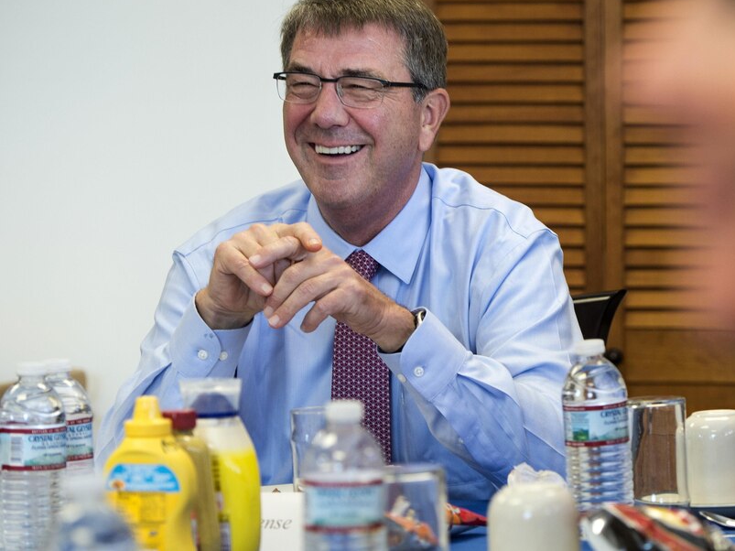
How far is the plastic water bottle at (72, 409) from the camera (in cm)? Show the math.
Edges: (60, 359), (87, 472)
Actual size: about 11.0 cm
Size in the image = sqrt((87 - 60)^2 + (472 - 359)^2) = 116 px
Focal length: about 2900 px
Depth = focal length * actual size / size in the image = 2900 * 11.0 / 116 = 275.0 cm
